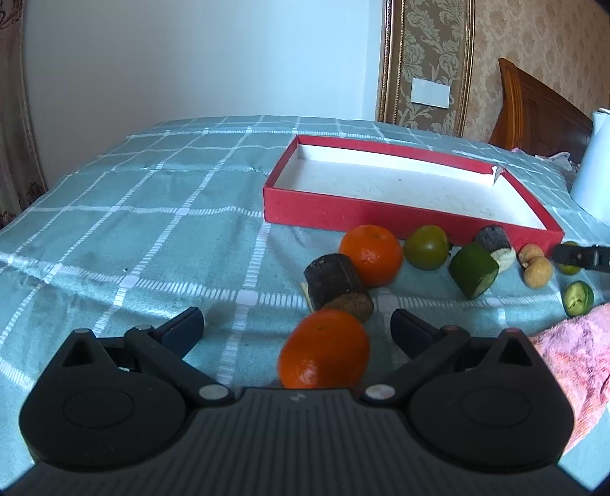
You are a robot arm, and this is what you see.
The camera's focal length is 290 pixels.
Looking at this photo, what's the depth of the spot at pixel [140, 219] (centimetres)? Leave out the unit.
24.7
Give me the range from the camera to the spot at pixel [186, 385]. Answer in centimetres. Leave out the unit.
6.2
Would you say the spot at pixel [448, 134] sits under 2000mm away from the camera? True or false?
true
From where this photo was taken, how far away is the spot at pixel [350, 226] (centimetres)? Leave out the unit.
23.1
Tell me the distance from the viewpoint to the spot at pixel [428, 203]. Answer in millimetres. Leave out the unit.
291
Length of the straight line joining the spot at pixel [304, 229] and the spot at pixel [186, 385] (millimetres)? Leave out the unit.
188
